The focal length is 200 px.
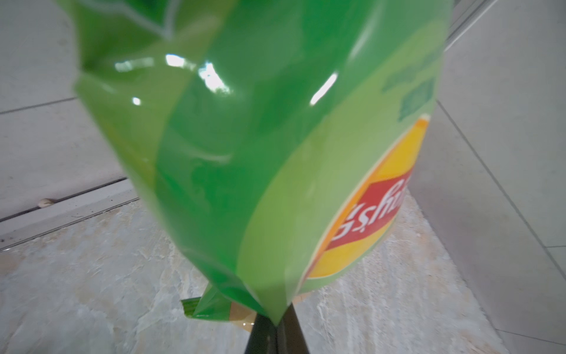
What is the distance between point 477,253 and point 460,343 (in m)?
0.10

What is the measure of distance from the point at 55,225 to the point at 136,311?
9.1 centimetres

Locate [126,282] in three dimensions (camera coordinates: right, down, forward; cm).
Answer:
(-11.3, 6.8, 15.1)

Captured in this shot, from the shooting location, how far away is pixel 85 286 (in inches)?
5.72

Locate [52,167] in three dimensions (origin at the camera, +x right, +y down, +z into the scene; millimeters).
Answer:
(-155, -13, 137)

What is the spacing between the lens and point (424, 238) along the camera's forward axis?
0.22 m

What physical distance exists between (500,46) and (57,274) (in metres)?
0.39

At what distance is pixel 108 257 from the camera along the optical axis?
0.15m

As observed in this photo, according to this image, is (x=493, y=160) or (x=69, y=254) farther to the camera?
(x=493, y=160)

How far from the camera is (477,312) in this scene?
203 millimetres

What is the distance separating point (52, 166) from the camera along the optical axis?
0.450ft

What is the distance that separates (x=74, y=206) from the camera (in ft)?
0.53

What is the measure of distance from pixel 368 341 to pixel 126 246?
21.7 cm

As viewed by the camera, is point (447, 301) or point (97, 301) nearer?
point (97, 301)

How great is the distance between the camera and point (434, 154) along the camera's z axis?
24.0cm

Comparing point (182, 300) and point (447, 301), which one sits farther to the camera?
point (447, 301)

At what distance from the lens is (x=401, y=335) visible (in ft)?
0.59

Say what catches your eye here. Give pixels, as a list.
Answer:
- green bag (260, 153)
